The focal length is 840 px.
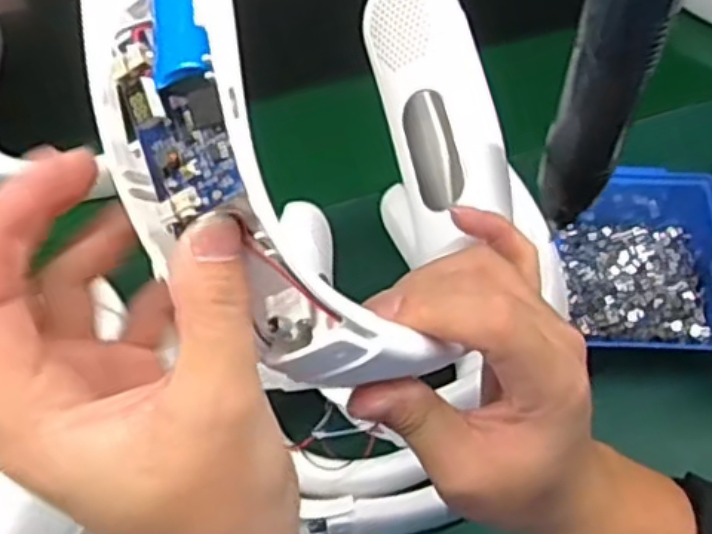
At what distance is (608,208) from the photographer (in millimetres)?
635

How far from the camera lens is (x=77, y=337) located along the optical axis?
286mm

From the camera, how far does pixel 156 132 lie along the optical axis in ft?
0.85

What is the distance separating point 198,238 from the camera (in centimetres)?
24.9

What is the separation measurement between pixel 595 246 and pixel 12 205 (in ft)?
1.52

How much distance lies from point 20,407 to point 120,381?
0.152 feet

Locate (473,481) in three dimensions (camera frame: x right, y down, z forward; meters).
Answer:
(0.044, 0.078, 0.305)

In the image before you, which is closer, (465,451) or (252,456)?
(252,456)

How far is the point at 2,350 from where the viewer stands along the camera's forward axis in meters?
0.24

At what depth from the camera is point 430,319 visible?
28.1 cm

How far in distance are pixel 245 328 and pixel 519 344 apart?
9.0cm

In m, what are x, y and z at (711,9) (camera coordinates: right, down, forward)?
(0.354, -0.257, 0.781)

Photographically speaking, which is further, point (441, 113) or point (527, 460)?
point (441, 113)

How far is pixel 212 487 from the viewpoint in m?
0.25

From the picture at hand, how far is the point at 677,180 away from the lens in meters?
0.58

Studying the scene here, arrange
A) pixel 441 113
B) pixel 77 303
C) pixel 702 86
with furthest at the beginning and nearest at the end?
pixel 702 86 → pixel 441 113 → pixel 77 303

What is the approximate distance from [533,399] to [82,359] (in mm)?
147

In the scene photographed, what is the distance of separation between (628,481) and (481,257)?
12.5 cm

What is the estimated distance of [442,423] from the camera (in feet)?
0.99

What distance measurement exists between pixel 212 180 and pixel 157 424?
70mm

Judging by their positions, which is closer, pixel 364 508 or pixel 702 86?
pixel 364 508

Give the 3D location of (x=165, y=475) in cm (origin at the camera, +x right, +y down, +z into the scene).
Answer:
(-5.1, 5.7, 24.3)

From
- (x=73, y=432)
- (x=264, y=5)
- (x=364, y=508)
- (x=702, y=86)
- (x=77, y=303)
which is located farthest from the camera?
(x=264, y=5)
